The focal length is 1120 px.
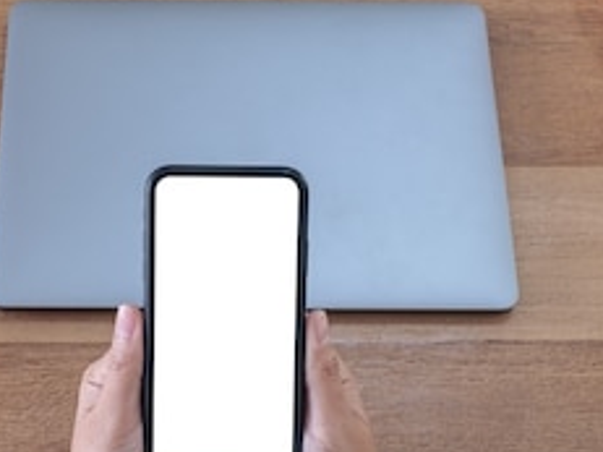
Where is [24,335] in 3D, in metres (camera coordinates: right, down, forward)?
(-0.16, 0.06, 0.65)

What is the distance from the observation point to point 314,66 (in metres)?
0.70

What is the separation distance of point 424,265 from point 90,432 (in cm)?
22

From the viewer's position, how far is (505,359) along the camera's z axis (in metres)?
0.67

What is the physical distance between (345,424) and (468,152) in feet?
0.62

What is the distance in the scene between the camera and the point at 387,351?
66cm

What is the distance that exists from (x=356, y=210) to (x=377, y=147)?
0.14 feet

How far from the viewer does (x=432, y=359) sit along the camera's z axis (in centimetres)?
66

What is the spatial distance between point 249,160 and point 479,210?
0.46 feet

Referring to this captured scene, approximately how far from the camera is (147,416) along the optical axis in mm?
573

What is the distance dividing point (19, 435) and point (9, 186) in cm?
15

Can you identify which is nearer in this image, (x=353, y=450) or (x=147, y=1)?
(x=353, y=450)

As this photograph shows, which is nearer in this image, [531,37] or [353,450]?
[353,450]

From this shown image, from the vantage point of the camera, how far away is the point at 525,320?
0.68 meters

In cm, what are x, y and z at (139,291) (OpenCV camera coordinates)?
(-9, 4, 64)

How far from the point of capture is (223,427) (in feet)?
1.91

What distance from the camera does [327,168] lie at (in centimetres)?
67

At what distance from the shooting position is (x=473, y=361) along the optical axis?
0.67m

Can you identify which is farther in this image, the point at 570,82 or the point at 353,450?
the point at 570,82

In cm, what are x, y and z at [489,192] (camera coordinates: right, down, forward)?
(11, -2, 69)

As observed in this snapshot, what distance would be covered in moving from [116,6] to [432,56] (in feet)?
0.67
